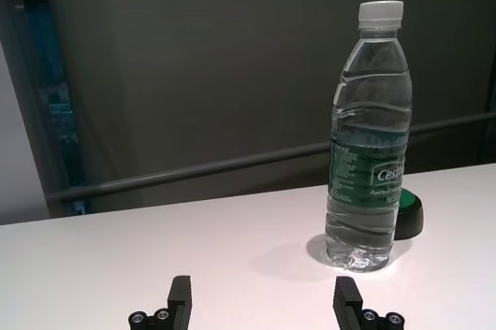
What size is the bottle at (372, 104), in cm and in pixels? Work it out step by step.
Real span: about 21.6 cm
Endpoints: (361, 271), (379, 1)
Apparent span = sqrt((379 - 361)^2 + (271 - 1)^2) = 271 px
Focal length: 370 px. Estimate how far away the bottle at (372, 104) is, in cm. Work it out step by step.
Distance from the camera = focal length * real span / apparent span = 370 * 21.6 / 271 = 29.5 cm
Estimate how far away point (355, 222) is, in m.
0.30
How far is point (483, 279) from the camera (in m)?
0.32
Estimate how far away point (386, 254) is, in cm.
31.9
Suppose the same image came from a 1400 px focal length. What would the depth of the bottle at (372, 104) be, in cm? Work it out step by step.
Distance from the camera = focal length * real span / apparent span = 1400 * 21.6 / 271 = 111.6 cm
